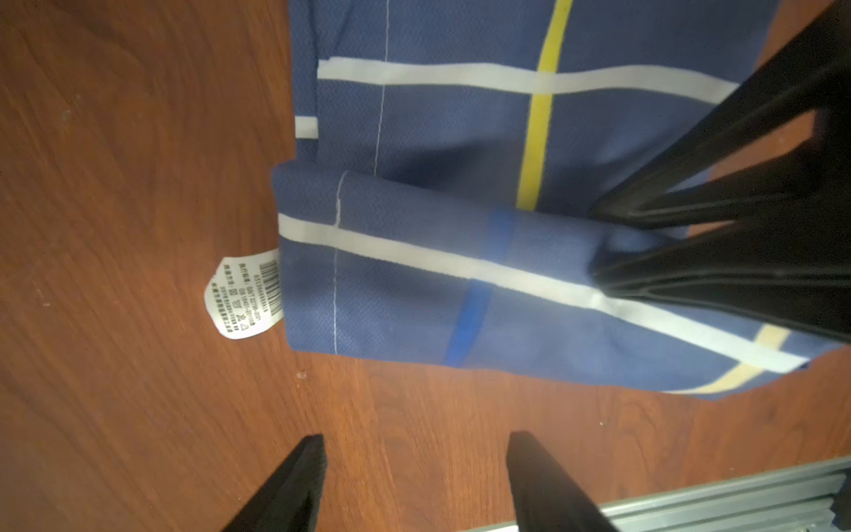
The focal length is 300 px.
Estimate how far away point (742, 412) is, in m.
0.222
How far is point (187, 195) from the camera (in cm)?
14.1
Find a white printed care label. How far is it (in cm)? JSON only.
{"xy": [243, 289], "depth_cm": 15.8}
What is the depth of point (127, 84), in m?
0.124
